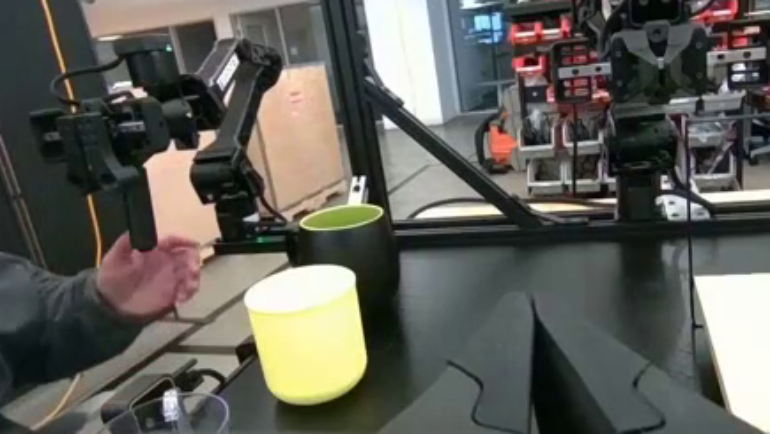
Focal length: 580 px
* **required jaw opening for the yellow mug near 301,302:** 7.6 cm.
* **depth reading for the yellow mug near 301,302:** 42.5 cm.
